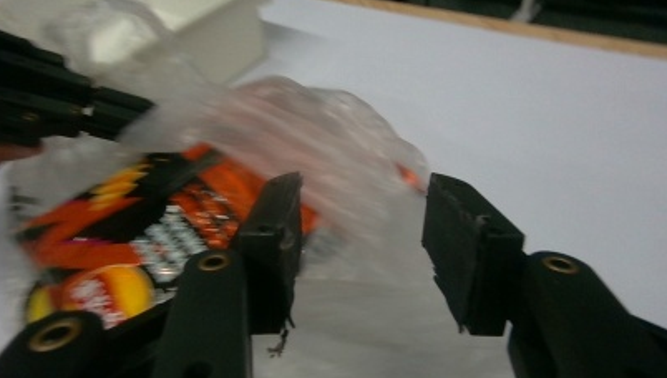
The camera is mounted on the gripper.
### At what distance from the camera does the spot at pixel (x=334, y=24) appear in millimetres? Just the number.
433

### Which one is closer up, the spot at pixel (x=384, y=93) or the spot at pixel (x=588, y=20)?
spot at pixel (x=384, y=93)

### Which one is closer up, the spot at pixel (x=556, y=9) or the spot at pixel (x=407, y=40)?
spot at pixel (x=407, y=40)

